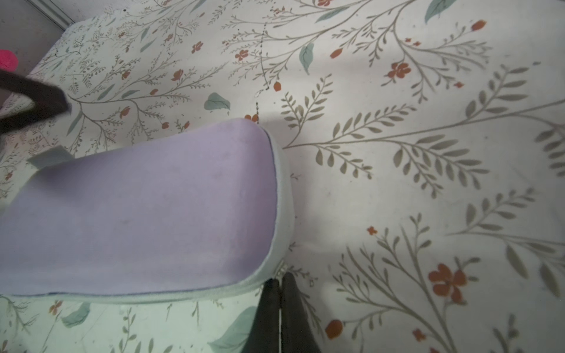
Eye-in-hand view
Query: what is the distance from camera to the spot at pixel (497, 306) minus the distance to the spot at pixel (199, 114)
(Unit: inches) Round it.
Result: -4
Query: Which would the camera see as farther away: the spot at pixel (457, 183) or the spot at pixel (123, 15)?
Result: spot at pixel (123, 15)
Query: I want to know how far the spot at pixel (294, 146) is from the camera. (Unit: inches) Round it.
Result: 5
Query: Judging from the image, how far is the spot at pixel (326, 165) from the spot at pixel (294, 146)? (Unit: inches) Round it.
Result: 1
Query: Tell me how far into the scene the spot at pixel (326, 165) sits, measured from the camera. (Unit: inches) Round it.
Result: 5
